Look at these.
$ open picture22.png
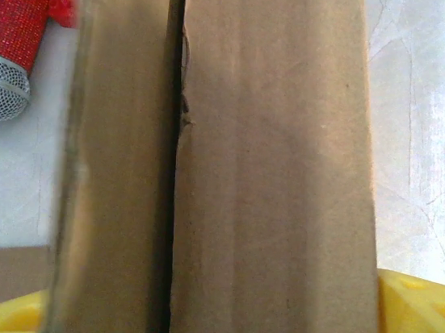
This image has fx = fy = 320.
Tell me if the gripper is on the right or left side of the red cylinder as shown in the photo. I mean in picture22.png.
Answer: right
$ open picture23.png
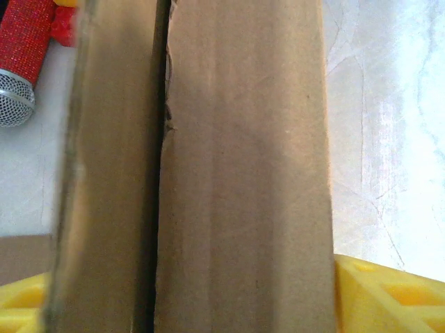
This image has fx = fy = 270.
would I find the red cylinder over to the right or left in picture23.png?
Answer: left
